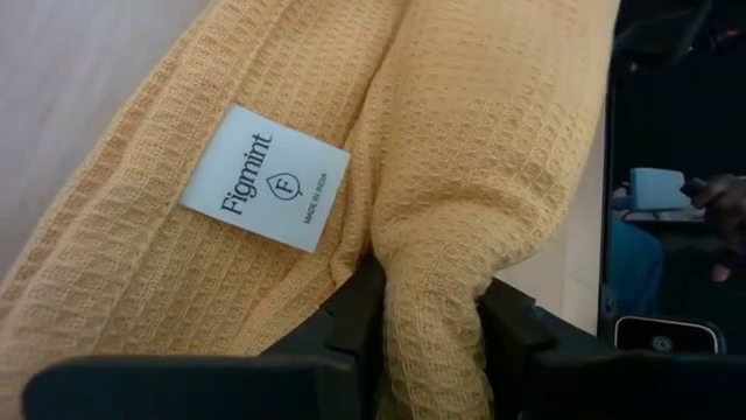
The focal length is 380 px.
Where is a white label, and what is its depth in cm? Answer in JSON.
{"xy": [265, 176], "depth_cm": 9.9}
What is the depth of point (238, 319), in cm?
9.9
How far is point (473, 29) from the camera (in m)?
0.101
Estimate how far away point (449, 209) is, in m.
0.090
